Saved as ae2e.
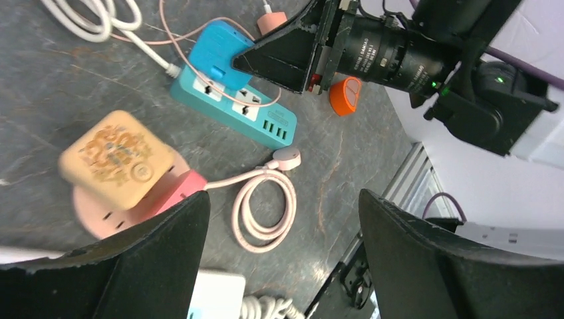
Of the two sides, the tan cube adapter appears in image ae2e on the left.
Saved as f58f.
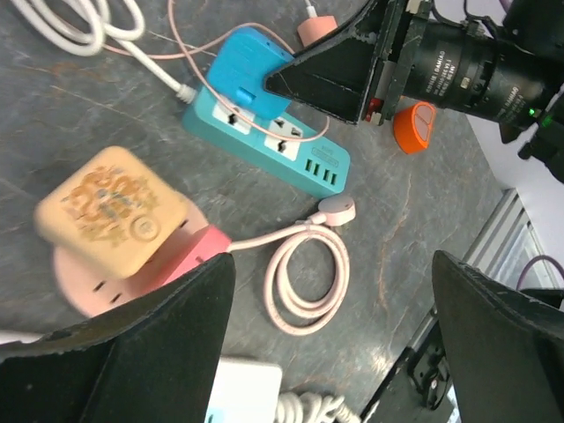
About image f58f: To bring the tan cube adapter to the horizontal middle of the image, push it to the right.
